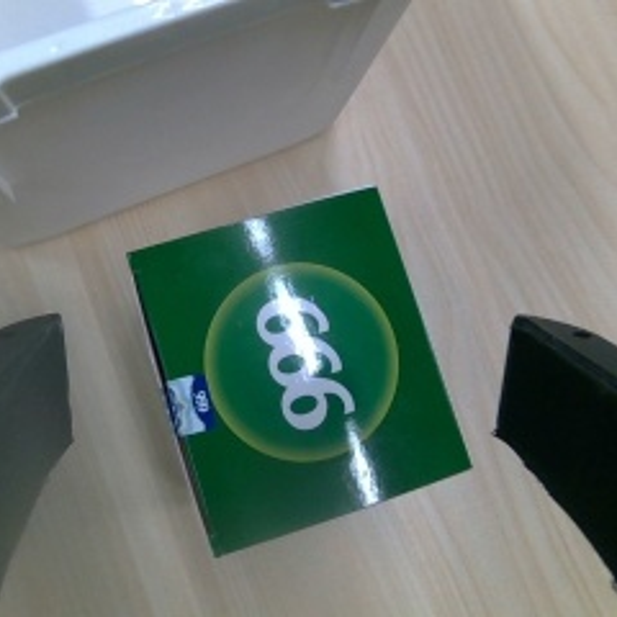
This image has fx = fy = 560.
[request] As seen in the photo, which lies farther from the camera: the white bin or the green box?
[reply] The green box
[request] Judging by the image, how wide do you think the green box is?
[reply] 7.3cm
